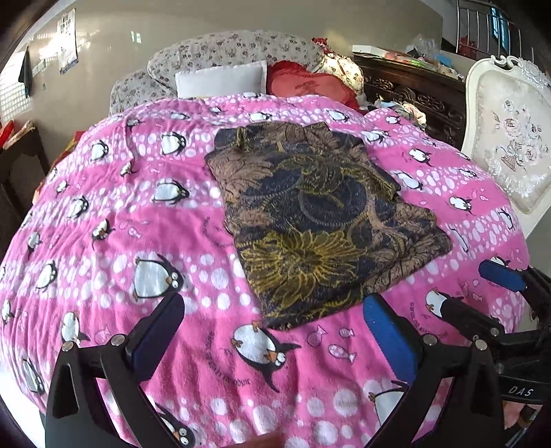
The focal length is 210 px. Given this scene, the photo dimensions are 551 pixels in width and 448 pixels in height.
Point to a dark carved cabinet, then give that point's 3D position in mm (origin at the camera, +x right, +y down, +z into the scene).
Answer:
(413, 90), at (701, -714, 716)

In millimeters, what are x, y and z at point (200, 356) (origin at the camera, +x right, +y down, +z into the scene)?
(-60, 101, 143)

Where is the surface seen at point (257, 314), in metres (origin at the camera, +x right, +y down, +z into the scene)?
(-0.014, 0.070, 0.172)

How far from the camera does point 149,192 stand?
10.55 inches

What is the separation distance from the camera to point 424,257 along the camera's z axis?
0.197 m

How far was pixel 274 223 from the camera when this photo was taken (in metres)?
0.209

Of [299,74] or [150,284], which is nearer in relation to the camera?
[150,284]

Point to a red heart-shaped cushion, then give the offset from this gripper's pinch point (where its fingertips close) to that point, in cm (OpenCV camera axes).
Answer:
(303, 86), offset (12.5, -65.9, 62.3)

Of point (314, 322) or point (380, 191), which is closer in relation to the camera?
point (314, 322)

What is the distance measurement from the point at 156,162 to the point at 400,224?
0.384 m

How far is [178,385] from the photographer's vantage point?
0.121 meters

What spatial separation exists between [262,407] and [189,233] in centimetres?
19.2

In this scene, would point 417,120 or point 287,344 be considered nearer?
point 287,344

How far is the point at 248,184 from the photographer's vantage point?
234mm

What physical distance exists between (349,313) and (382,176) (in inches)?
6.99

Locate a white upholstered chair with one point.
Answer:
[510,145]

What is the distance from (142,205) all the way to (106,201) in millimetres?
91

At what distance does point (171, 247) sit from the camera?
212 millimetres

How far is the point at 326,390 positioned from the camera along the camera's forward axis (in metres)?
0.129

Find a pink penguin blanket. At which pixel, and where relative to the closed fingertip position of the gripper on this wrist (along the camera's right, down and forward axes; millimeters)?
(145,221), offset (-162, -48, 101)

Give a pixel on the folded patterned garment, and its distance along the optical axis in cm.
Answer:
[310,221], 21.0 cm

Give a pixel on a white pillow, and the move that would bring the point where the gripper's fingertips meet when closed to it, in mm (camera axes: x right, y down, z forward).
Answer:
[220, 79], offset (-219, -655, 554)

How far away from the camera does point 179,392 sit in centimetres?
11.7
